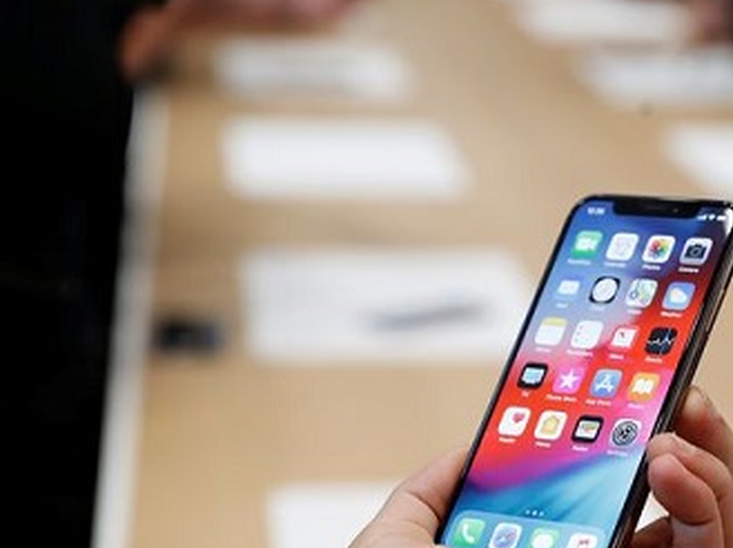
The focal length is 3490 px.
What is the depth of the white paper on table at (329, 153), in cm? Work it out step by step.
Endpoints: (221, 157), (466, 162)
Real size: about 16.5 cm
Size in pixels = sqrt((466 - 221)^2 + (162 - 157)^2) = 245 px
Distance = focal length * real size / size in pixels = 3490 * 16.5 / 245 = 235.0 cm
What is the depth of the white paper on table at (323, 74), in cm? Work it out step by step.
Endpoints: (212, 64), (410, 71)
Real size: about 17.0 cm
Size in pixels = sqrt((410 - 212)^2 + (71 - 64)^2) = 198 px
Distance = focal length * real size / size in pixels = 3490 * 17.0 / 198 = 299.6 cm
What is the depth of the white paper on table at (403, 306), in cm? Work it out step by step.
Endpoints: (241, 304), (528, 304)
Real size: about 14.9 cm
Size in pixels = 528 - 241 = 287 px
Distance = focal length * real size / size in pixels = 3490 * 14.9 / 287 = 181.2 cm
